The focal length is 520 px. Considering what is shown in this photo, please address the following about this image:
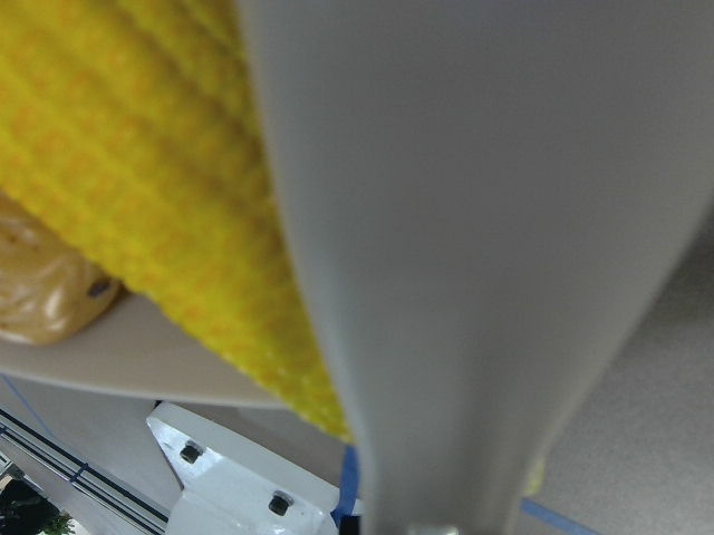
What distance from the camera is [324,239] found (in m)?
0.09

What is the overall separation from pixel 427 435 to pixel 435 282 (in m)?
0.03

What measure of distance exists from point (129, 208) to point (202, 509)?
1.174 ft

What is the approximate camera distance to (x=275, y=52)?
7.9cm

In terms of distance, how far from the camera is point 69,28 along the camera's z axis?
7.4 cm

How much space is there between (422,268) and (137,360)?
8.8cm

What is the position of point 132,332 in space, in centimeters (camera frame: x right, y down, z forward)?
(-6.1, 1.8, 13.9)

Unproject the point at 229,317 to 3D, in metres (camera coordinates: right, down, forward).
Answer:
(-0.022, 0.009, 0.088)

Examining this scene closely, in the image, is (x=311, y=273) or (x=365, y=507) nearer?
(x=311, y=273)

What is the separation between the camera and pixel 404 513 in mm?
110

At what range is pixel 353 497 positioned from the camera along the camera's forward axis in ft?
0.82

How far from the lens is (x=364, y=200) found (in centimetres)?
8.5

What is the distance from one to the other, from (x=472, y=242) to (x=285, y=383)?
0.139 ft

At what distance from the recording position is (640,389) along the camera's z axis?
0.405ft

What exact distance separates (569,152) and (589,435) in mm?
93

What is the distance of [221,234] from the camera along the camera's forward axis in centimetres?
8.3

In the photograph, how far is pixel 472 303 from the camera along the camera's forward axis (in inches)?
3.58

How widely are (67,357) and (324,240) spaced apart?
0.09 meters

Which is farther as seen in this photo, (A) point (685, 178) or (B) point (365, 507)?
(B) point (365, 507)

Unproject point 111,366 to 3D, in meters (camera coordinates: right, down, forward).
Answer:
(-0.065, 0.026, 0.136)

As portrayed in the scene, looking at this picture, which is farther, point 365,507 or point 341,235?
point 365,507
